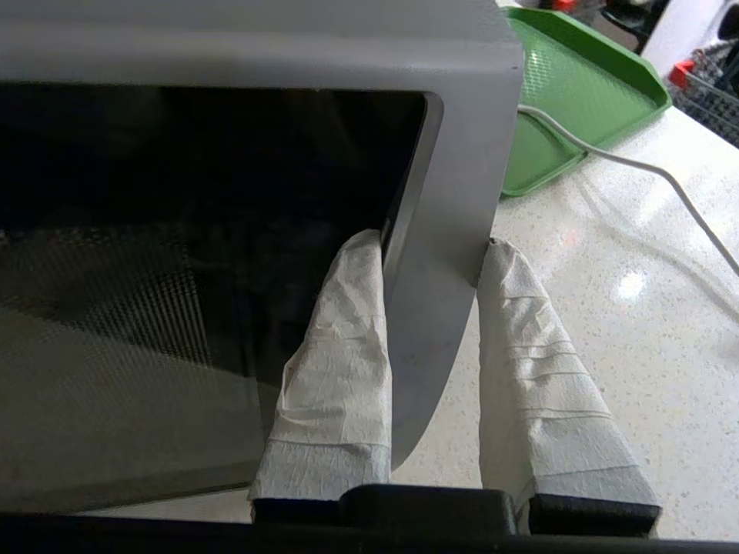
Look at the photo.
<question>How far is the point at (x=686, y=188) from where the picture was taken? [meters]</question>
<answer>0.554 metres.</answer>
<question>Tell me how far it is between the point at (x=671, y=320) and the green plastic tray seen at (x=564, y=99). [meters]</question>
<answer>0.336 metres.</answer>
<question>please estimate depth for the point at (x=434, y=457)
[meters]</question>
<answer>0.319 metres.</answer>
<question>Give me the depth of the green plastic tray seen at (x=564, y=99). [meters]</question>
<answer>0.634 metres.</answer>
